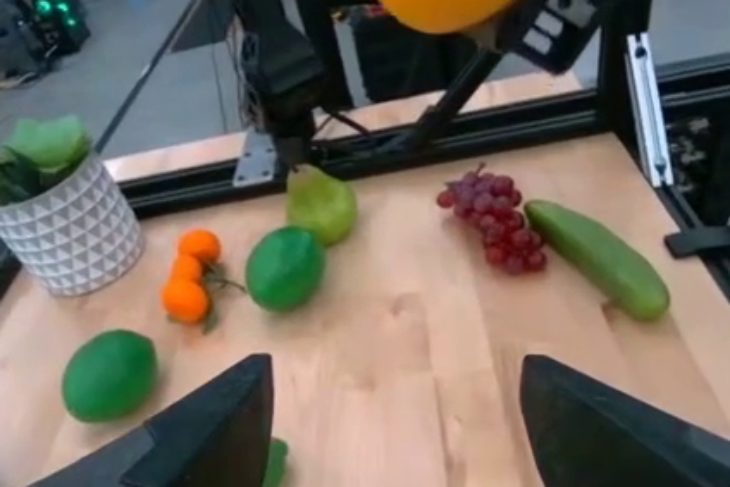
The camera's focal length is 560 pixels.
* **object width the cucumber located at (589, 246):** 1.5 inches
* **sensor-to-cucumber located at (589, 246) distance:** 18.0 inches
